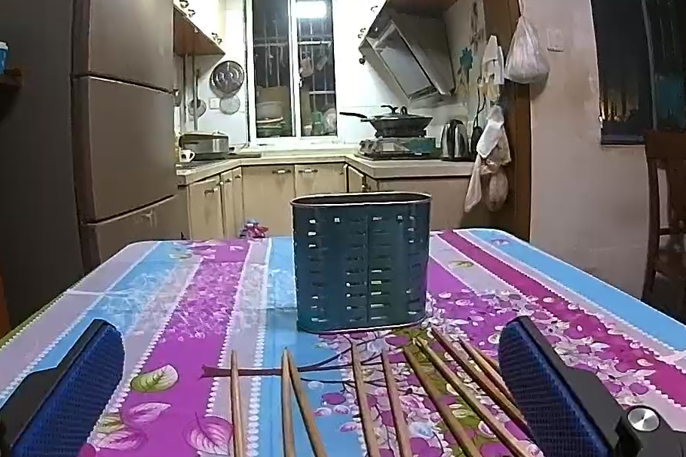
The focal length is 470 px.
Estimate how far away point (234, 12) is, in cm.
374.5
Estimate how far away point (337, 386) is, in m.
0.37
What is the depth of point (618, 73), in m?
1.69
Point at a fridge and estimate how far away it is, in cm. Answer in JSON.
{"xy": [81, 156], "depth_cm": 99.3}
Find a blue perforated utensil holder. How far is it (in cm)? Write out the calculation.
Location: (357, 248)
Edge pixels: (295, 264), (427, 259)
Size in pixels = sqrt((427 - 295)**2 + (264 - 259)**2) = 132 px
Real size ~ 14.2 cm
Distance = focal length * real size / size in pixels = 470 * 14.2 / 132 = 50.6 cm
